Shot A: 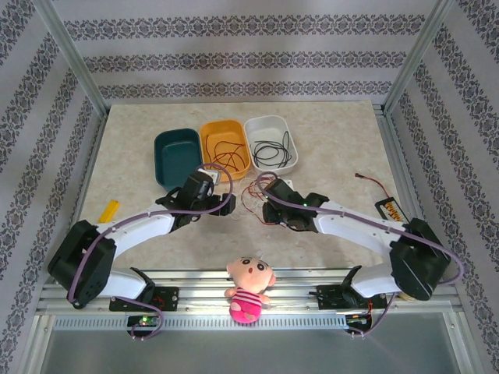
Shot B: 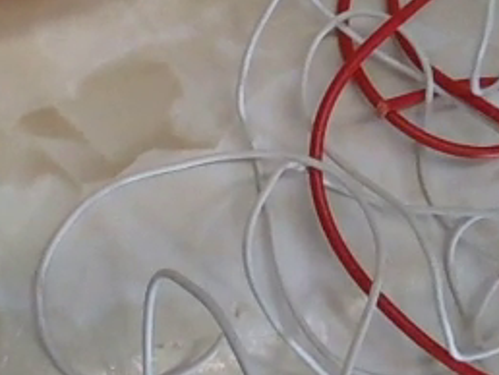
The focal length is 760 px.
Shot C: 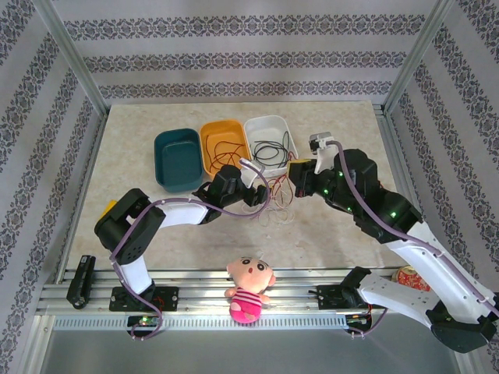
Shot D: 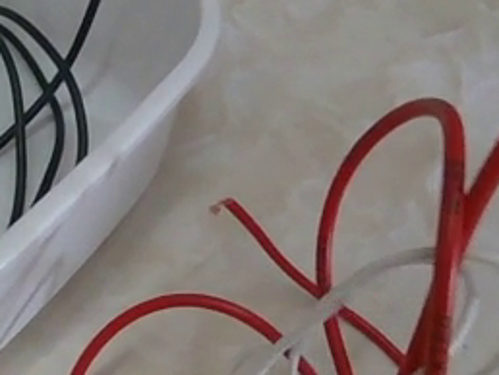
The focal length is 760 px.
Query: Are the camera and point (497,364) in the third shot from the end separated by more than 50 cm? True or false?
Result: False.
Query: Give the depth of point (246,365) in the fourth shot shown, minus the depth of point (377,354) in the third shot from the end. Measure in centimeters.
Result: 2.9 cm.
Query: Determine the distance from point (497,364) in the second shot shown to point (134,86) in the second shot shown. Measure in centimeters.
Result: 11.5 cm.
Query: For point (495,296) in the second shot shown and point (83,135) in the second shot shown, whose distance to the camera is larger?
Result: Point (495,296) in the second shot shown.
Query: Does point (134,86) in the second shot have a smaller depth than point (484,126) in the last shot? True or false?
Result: True.
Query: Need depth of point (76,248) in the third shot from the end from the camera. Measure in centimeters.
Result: 16.7 cm.
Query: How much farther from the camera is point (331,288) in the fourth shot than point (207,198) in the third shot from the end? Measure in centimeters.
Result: 5.3 cm.
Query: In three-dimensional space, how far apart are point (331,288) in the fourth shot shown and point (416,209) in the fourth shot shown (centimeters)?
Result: 5.1 cm.
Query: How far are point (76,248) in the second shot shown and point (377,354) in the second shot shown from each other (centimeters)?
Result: 7.7 cm.
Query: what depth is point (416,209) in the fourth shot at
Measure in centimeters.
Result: 26.6 cm.
